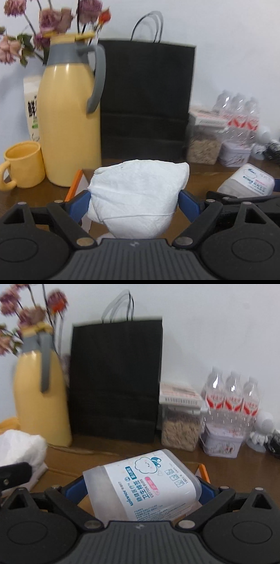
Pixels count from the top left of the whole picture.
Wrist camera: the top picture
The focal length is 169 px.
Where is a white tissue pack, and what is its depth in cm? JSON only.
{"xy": [138, 196], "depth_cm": 13.2}
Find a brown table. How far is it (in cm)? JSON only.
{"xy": [12, 199], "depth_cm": 28.1}
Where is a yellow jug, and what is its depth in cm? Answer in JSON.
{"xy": [68, 122], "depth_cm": 29.2}
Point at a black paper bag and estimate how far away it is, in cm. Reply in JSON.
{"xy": [147, 101], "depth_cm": 42.6}
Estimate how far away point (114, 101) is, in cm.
42.9
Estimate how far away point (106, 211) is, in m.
0.128
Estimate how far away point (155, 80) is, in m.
0.401
